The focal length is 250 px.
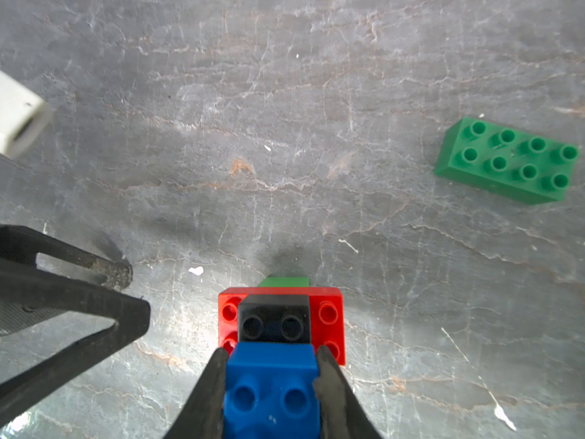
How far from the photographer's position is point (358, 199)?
183 mm

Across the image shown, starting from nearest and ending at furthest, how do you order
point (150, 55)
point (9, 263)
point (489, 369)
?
point (9, 263) → point (489, 369) → point (150, 55)

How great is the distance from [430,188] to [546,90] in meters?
0.096

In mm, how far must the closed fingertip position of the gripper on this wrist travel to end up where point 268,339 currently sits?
11

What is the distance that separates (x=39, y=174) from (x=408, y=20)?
32.9cm

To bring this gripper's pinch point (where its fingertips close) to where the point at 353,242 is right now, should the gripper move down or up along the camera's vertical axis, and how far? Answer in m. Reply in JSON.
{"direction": "up", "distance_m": 0.035}

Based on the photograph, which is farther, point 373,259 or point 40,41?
point 40,41

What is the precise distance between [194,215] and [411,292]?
167 mm

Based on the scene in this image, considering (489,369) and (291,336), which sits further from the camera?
(489,369)

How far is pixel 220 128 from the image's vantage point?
193mm

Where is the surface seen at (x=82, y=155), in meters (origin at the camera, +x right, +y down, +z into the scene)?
(-0.185, -0.053, 0.199)

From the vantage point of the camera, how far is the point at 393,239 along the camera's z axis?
17.9 centimetres

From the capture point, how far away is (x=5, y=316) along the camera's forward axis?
143mm

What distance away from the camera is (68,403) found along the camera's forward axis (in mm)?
183

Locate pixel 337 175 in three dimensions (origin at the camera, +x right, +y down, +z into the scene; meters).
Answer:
(0.032, -0.030, 0.185)

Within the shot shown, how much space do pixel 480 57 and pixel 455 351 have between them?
18.9 cm

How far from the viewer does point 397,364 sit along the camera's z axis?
6.81 inches

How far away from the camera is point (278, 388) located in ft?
0.256

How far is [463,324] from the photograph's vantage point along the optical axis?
0.566 ft

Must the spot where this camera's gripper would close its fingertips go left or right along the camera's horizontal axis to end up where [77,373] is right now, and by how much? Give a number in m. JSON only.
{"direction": "left", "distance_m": 0.080}

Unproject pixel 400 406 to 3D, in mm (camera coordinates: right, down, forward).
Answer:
(71, 116, 171)

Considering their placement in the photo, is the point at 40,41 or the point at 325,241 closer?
the point at 325,241

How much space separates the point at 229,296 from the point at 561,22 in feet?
0.905

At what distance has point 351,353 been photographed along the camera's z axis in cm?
17.5

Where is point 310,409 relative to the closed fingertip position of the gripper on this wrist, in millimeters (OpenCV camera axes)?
(13, 4, -19)

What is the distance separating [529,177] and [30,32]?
1.377 ft

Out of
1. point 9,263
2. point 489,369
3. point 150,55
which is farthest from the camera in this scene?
point 150,55
